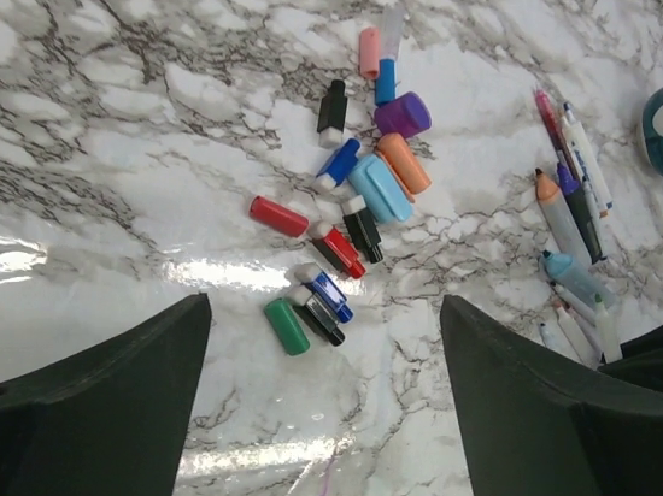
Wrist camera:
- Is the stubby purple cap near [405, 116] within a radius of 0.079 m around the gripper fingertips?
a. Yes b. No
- b
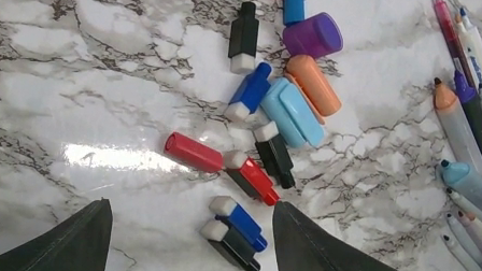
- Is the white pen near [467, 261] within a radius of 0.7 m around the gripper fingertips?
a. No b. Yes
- b
